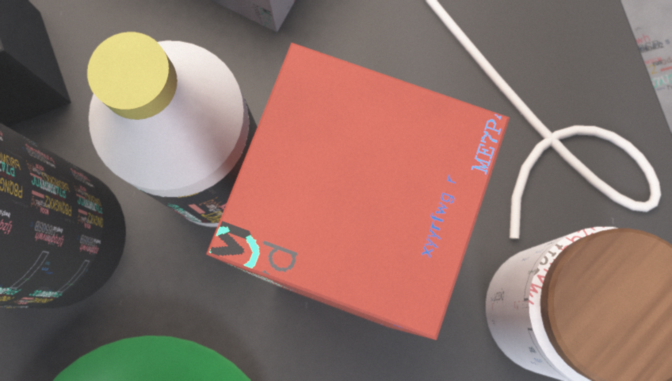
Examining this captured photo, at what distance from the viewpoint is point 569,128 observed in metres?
0.409

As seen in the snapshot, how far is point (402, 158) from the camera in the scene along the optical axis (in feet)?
0.651

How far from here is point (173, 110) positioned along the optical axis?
259 millimetres

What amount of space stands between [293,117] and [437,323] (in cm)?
7.6

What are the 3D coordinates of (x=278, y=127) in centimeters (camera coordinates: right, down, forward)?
(-1.8, -1.9, 20.1)

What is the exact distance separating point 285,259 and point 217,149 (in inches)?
4.08

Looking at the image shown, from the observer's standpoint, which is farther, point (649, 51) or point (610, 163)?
point (649, 51)

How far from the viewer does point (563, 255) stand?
285mm

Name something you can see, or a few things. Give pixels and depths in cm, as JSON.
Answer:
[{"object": "bottle", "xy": [169, 122], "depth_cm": 26.1}]

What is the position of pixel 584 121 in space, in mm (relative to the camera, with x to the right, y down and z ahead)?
(158, -44, 415)

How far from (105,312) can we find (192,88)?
0.192 metres

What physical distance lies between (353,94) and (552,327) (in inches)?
5.71

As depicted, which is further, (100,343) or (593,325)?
(100,343)

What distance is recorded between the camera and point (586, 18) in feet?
1.404

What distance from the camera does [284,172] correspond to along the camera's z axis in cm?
19.8

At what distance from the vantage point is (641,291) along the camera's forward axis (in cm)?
27.9

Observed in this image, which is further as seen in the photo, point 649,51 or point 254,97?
point 649,51

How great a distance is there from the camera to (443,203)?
196 mm
